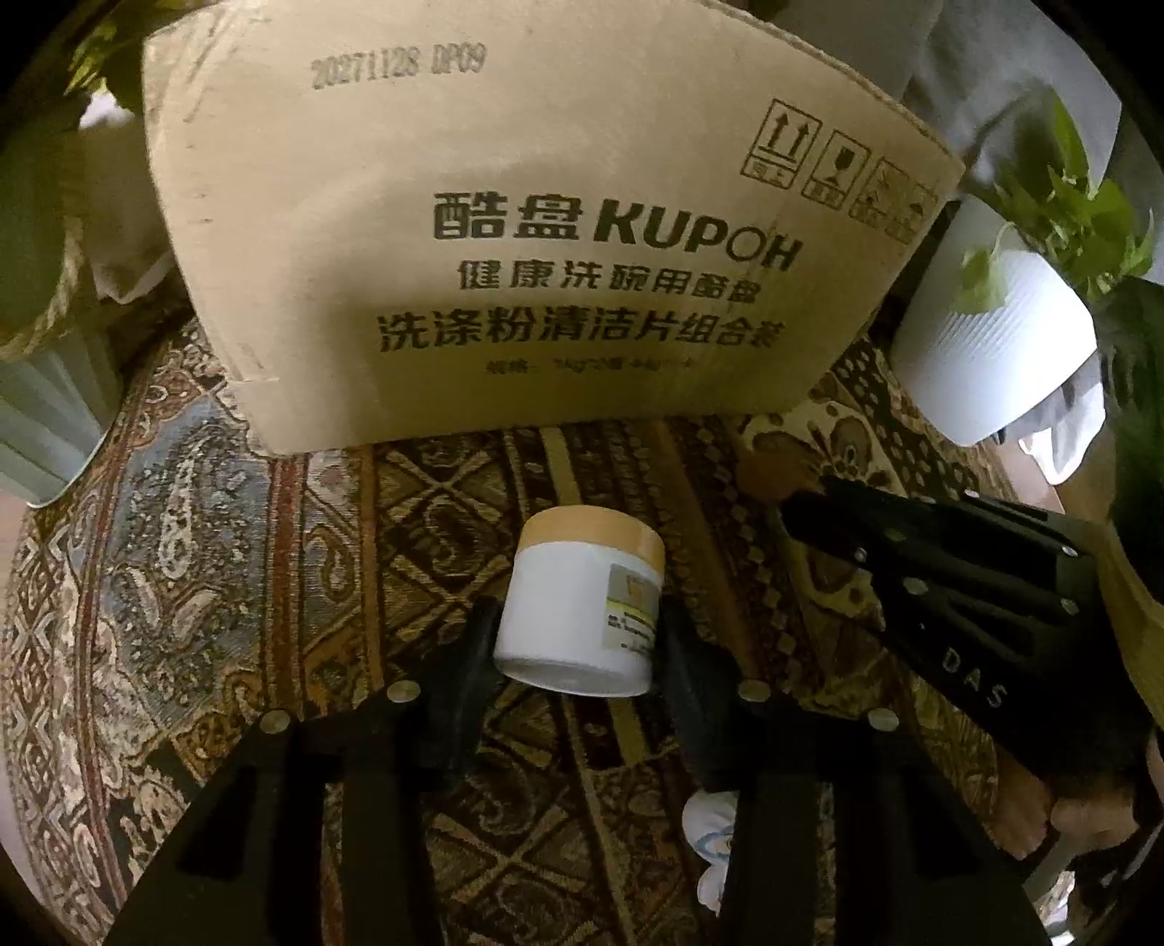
* **farther from viewpoint the cardboard box vs the patterned cloth:** patterned cloth
* **the small white jar_width (centimeters):** 3.6
* **the small white jar vs the white ribbed pot @ <939, 346> nearer camera:** small white jar
